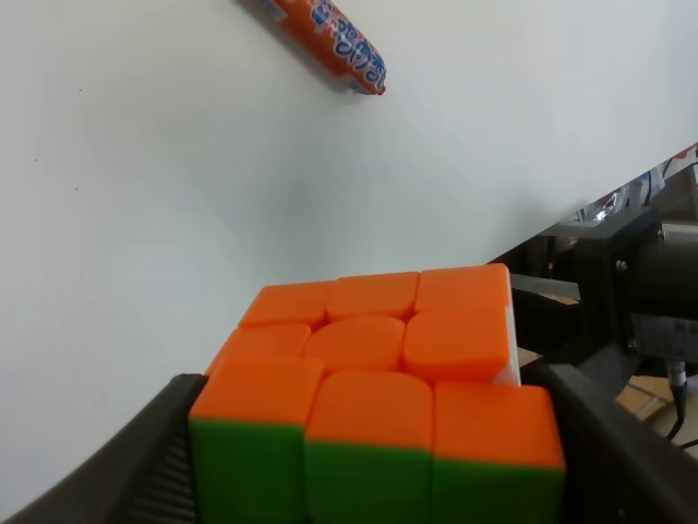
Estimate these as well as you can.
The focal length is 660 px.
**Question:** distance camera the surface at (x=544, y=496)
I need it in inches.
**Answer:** About 3.4 in

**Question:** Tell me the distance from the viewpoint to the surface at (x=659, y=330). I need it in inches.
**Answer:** About 21.3 in

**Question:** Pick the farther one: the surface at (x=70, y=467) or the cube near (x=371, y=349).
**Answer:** The surface at (x=70, y=467)

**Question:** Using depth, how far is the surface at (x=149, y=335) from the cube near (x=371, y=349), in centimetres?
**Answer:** About 27.5 cm

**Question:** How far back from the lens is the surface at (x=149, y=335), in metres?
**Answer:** About 0.361 m

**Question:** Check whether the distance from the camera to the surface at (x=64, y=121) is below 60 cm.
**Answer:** Yep

